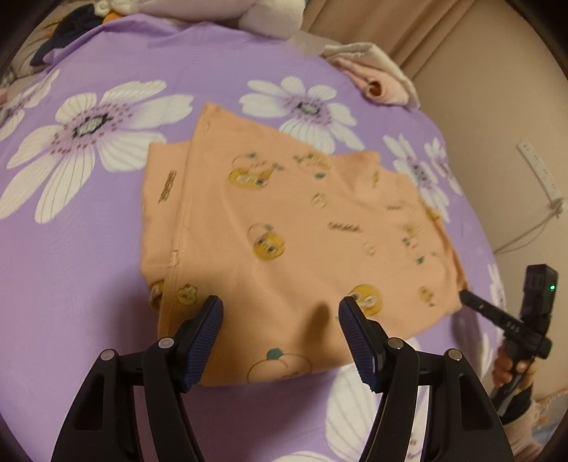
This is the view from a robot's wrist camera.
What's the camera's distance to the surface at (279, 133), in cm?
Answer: That's 23.1 cm.
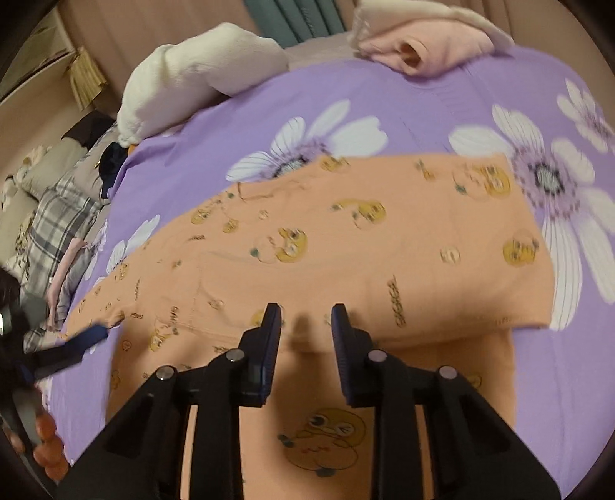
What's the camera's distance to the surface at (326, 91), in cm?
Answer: That's 31.5 cm.
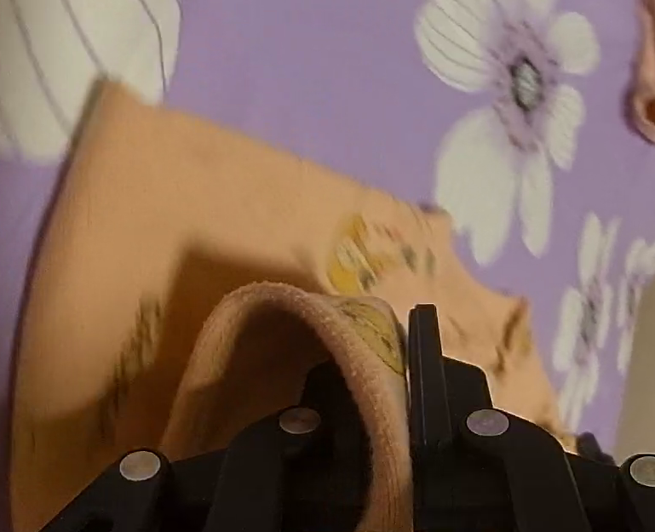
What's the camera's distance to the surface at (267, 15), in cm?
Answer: That's 13.6 cm.
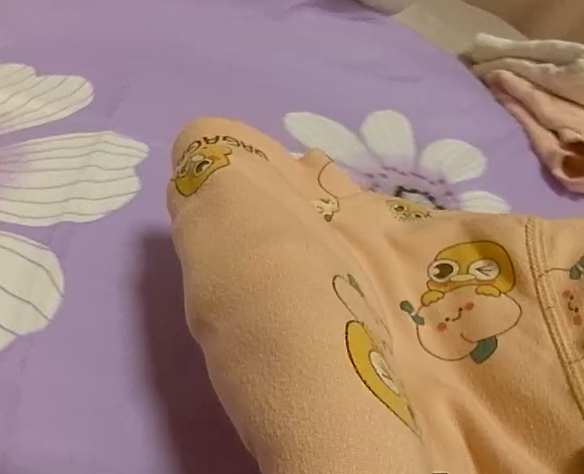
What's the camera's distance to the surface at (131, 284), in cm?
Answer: That's 20.2 cm.
